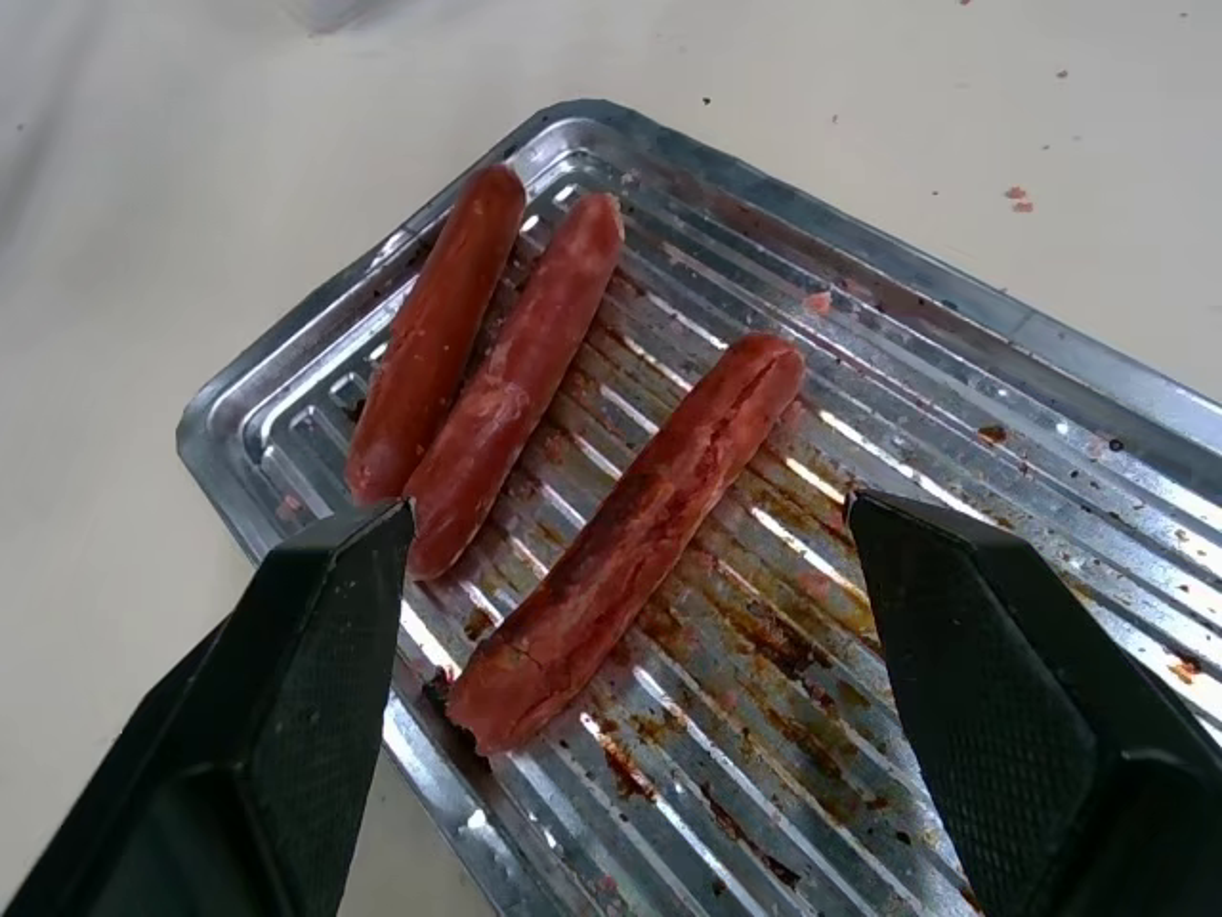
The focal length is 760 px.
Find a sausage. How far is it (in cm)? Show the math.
Position in the image: (631, 535)
Edge pixels: (474, 736), (796, 348)
Span in the image = sqrt((796 - 474)^2 + (736 - 348)^2) = 504 px
True span ≈ 8.8 cm
Distance from the camera = focal length * true span / span in the image = 760 * 8.8 / 504 = 13.3 cm
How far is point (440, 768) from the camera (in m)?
0.125
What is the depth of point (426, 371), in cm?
15.2
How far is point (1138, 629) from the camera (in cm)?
11.6
